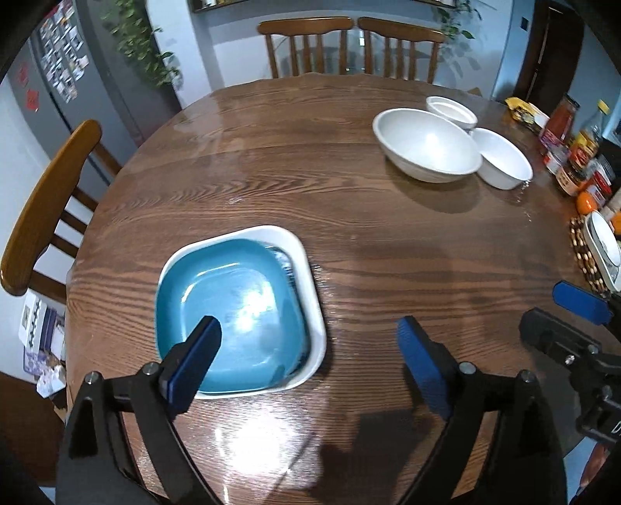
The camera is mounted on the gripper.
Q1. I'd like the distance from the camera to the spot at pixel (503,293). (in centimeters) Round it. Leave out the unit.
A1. 20

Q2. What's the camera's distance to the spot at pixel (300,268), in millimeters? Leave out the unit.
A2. 207

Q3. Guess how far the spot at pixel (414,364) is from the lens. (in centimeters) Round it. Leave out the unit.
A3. 9

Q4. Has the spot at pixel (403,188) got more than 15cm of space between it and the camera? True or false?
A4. True.

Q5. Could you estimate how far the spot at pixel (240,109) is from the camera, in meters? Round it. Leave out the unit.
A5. 0.41

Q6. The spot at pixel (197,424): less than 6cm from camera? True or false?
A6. False.

